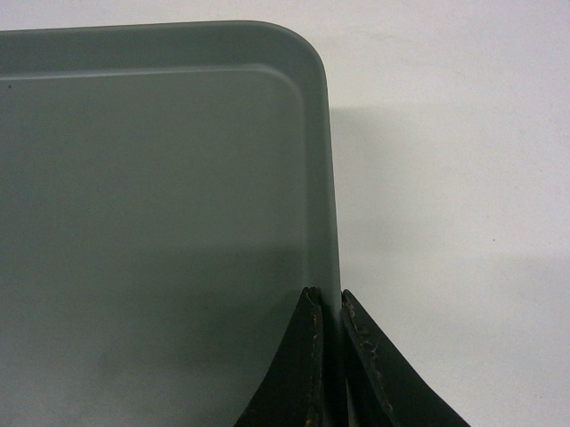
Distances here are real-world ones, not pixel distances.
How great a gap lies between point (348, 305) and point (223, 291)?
41mm

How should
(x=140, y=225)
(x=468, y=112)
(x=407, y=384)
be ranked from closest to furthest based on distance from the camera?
(x=407, y=384) < (x=140, y=225) < (x=468, y=112)

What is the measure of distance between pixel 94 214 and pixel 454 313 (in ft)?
0.50

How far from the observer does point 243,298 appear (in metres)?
0.11

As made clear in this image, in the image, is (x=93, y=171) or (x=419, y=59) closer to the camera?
(x=93, y=171)

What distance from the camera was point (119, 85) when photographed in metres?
0.15

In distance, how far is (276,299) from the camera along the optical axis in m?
0.11

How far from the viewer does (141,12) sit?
0.851 ft

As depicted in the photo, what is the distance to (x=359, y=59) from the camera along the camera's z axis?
23.9 cm

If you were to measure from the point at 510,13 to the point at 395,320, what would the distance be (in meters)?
0.26

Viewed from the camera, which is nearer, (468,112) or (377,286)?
(377,286)

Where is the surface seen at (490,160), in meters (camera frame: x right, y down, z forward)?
(0.112, -0.034, 0.199)

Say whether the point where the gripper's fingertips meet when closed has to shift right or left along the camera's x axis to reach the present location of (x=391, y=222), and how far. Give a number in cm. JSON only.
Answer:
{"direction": "right", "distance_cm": 4.2}

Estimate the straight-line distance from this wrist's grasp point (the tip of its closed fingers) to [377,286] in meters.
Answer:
0.07

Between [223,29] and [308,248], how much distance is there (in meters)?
0.10

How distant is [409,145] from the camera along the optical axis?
0.21 m

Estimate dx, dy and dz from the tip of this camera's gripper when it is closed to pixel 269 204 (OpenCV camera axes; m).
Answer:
(-0.016, -0.028, 0.020)

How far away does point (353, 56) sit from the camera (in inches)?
9.46

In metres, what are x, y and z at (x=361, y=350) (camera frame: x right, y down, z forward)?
(0.015, 0.028, 0.077)

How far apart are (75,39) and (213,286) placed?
11.9 cm

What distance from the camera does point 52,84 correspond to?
0.15m

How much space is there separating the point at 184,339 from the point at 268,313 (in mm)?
25

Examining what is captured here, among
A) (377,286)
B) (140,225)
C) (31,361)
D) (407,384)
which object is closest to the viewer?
(407,384)

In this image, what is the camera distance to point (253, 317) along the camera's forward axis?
10.5 cm

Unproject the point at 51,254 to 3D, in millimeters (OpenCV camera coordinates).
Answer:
(-78, 11, 116)

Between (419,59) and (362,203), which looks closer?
(362,203)

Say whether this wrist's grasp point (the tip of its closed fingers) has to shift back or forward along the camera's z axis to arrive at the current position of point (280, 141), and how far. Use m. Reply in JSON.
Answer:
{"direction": "forward", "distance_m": 0.032}
